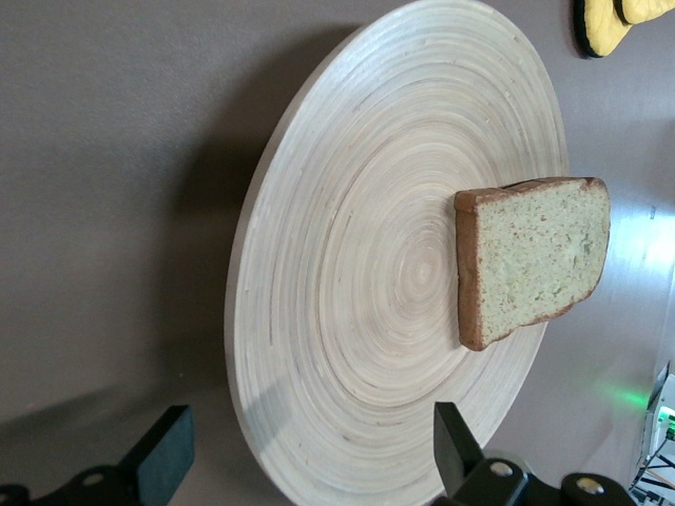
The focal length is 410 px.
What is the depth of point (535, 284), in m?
0.305
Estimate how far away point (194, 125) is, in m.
0.168
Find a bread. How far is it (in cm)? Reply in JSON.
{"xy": [533, 237], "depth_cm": 29.3}
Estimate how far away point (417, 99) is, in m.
0.220
